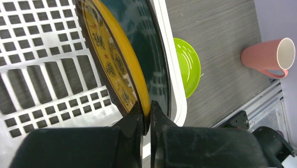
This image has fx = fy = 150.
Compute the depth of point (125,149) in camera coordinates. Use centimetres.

approximately 4.8 cm

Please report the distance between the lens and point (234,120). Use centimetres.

approximately 46.2 cm

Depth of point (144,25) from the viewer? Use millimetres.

approximately 135 mm

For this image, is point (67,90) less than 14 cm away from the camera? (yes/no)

no

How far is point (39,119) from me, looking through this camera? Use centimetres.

approximately 26.8 cm

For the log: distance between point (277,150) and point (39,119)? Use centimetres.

approximately 48.5 cm

